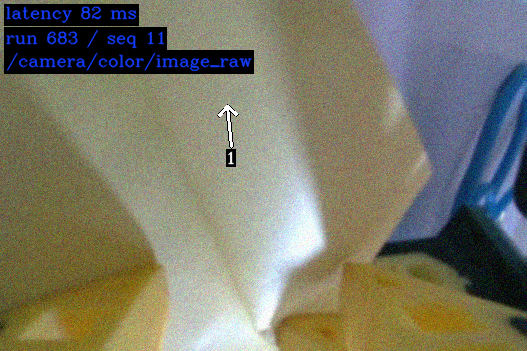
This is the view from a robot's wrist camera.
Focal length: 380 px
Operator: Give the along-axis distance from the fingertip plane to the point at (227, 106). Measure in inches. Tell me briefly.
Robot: 0.5 inches from the fingertips.
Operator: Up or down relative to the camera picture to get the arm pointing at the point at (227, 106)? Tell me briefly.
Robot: Direction: up.
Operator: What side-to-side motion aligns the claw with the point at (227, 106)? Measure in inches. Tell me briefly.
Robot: From here, 0.2 inches to the left.
